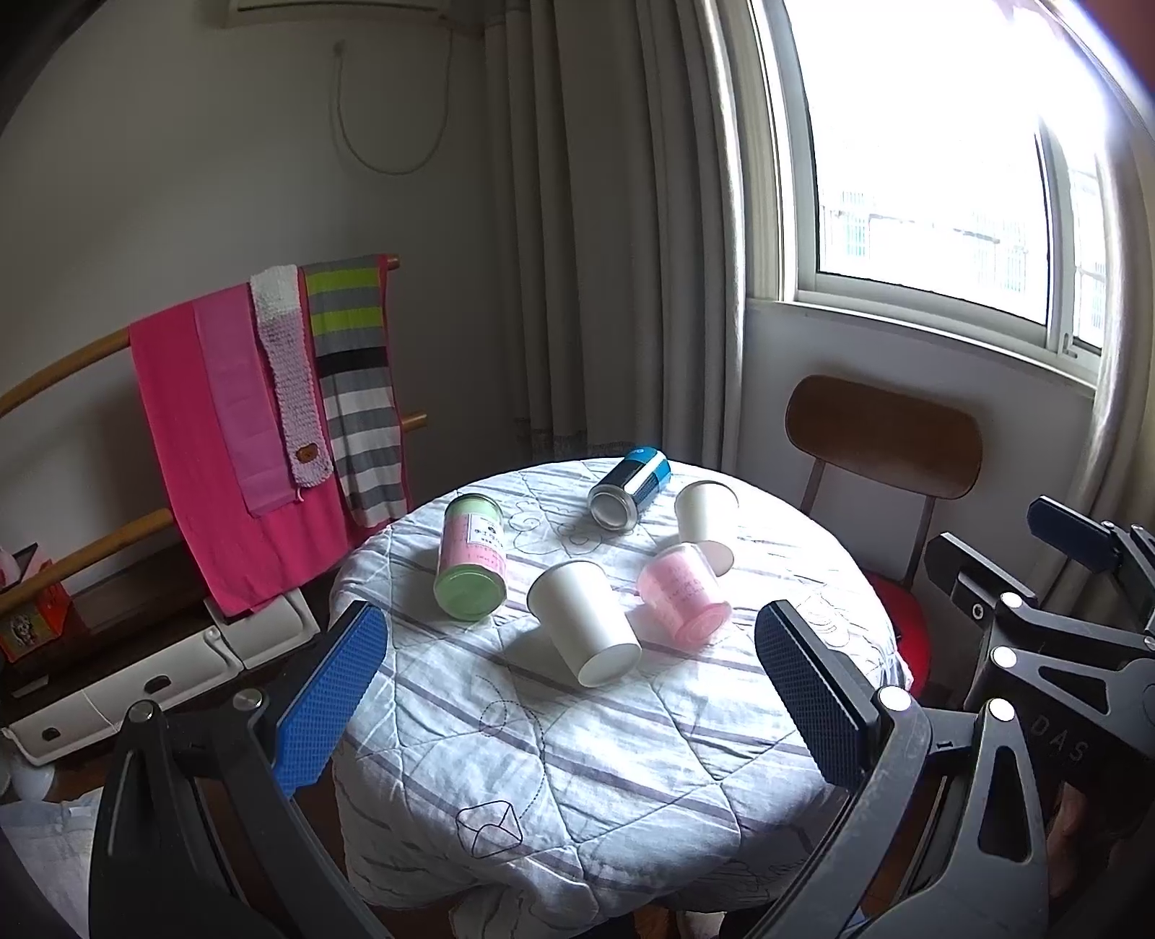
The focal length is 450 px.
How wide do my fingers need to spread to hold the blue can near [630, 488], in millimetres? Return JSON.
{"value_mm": 59}
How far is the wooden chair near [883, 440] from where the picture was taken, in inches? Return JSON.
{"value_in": 27.9}
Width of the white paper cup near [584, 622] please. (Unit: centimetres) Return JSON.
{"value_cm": 5.8}
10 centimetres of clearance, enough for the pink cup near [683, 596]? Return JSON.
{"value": true}
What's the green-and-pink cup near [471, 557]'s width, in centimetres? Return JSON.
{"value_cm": 6.1}
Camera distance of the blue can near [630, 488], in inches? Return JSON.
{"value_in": 19.2}
